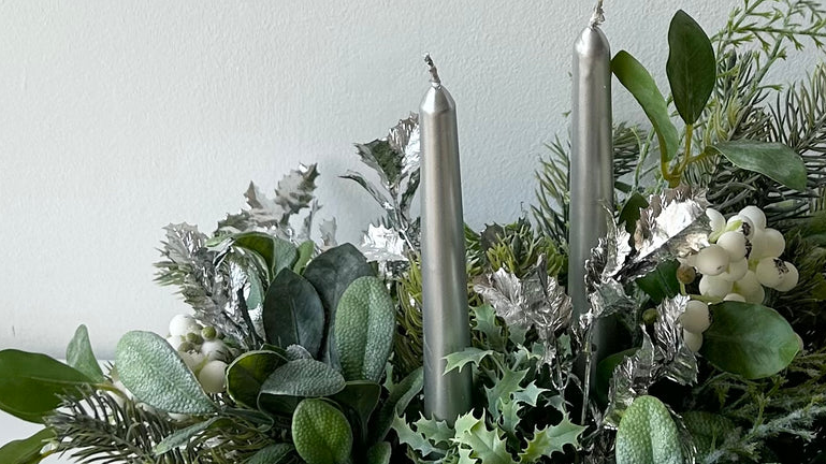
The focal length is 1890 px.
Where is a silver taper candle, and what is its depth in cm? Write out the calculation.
Pixel: (442, 256)
Endpoints: (430, 60), (448, 420)
Apparent span = sqrt((448 - 430)^2 + (420 - 60)^2) = 360 px
Actual span ≈ 16.1 cm
Distance from the camera = focal length * actual span / apparent span = 1890 * 16.1 / 360 = 84.5 cm
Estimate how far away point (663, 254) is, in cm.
87.1
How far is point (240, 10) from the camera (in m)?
1.109
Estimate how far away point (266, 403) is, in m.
0.905
